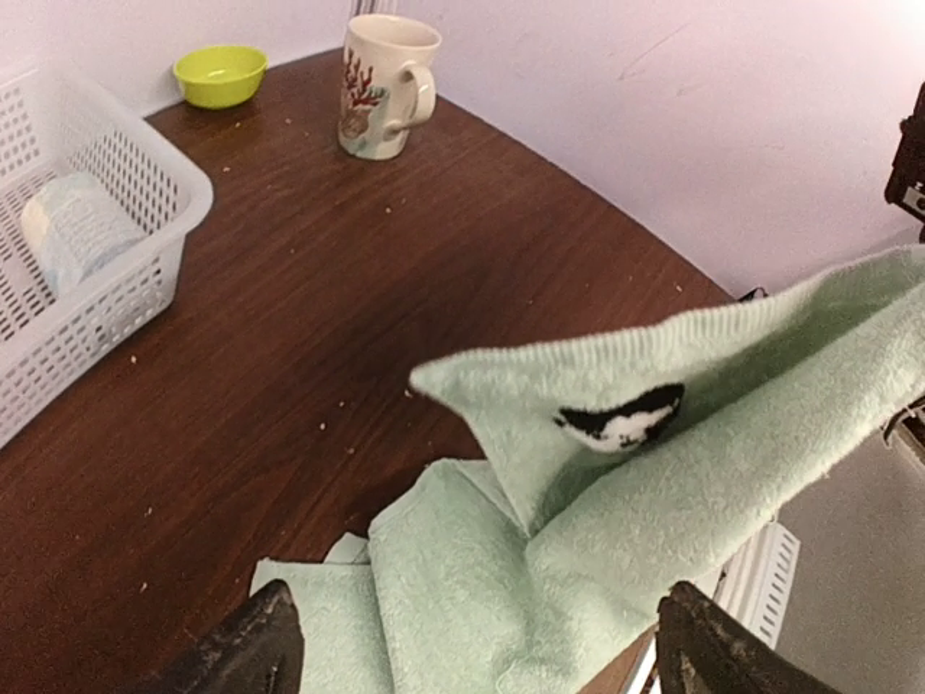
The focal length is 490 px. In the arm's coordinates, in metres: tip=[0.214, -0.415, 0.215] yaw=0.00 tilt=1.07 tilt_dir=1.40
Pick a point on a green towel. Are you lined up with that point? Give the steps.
Green towel: at (646, 447)
Where the gripper would land if lowered vertically: (381, 642)
Error right in the picture ≈ 0.096 m
Error up in the picture ≈ 0.078 m
Picture right, in the arm's axes = (cos(yaw), sin(yaw)) = (cos(0.00), sin(0.00)) = (1.000, 0.000)
Picture up, in the arm's axes = (-sin(yaw), cos(yaw)) = (0.000, 1.000)
Move = error right * picture right + error up * picture up = 0.096 * (1.000, 0.000) + 0.078 * (0.000, 1.000) = (0.096, 0.078) m
Target = tip + move = (0.214, -0.415) + (0.096, 0.078) = (0.310, -0.337) m
Length of the move = sqrt(0.096^2 + 0.078^2) = 0.124 m
Lined up (within 0.02 m)? 0.124 >= 0.02, so no
